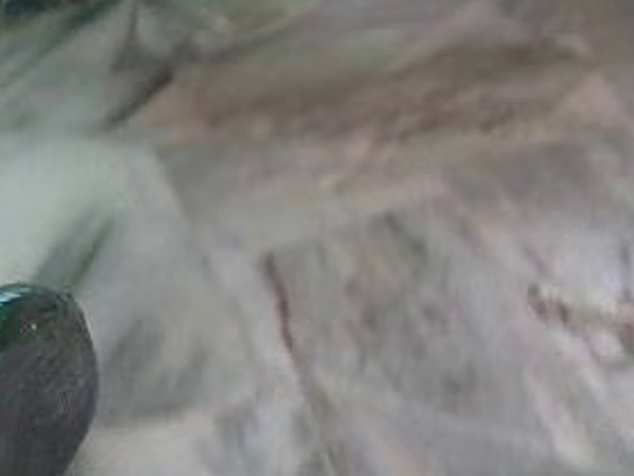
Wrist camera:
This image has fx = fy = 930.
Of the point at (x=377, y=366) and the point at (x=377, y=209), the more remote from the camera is the point at (x=377, y=209).
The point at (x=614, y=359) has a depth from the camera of 1055 millimeters.
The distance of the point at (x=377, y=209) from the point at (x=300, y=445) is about 412 millimeters.
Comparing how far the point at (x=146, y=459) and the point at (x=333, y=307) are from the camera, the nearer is the point at (x=146, y=459).
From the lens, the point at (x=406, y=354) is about 1087 millimeters away.
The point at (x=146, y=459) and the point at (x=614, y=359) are 542 millimeters apart.
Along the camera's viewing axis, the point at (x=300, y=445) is 1000 millimeters out.
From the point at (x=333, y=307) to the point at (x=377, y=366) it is 113 millimeters.
